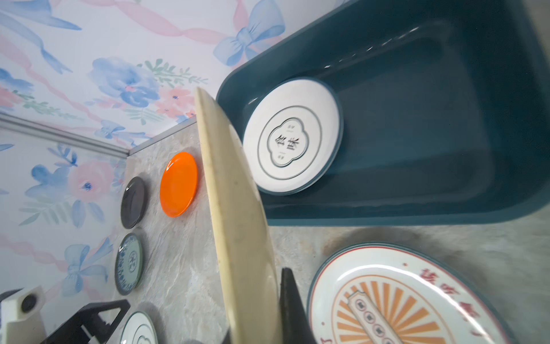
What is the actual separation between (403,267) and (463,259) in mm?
52

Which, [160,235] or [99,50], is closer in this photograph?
[99,50]

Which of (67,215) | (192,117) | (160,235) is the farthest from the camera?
(67,215)

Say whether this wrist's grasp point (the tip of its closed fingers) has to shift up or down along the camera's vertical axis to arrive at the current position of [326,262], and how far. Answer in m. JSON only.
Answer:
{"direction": "down", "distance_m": 0.057}

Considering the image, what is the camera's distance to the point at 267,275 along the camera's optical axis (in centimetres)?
7.3

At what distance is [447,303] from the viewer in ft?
0.60

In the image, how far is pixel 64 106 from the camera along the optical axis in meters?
0.52

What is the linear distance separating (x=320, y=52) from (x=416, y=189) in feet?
0.68

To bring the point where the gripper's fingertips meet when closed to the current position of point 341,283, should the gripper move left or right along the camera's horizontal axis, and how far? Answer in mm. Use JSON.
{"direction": "right", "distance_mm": 102}

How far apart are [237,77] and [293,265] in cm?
30.4

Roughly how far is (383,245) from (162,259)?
476 mm

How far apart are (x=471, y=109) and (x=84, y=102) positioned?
749 millimetres

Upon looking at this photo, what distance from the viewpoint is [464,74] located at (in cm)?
20.9

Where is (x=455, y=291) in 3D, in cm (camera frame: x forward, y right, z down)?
(18.0, 18.3, 10.4)

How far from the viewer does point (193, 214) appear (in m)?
0.44

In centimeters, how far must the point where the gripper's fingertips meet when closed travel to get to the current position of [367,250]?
18.3

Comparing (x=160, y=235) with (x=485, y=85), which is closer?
(x=485, y=85)

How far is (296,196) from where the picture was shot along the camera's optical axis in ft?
0.98

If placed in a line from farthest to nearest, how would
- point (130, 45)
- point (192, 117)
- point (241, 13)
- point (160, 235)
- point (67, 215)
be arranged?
point (67, 215)
point (192, 117)
point (160, 235)
point (130, 45)
point (241, 13)

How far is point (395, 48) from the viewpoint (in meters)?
0.25

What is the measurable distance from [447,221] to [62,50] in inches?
24.63

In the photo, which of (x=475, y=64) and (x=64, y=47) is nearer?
(x=475, y=64)

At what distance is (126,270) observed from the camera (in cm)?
55.8

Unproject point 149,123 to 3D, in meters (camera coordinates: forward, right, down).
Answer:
(0.600, -0.342, -0.140)

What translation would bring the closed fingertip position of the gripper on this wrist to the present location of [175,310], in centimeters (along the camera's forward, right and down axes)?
(31.7, -17.9, 22.7)

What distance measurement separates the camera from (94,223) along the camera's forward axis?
2.236ft

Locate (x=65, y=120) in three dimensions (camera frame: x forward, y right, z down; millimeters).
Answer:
(581, -586, -145)
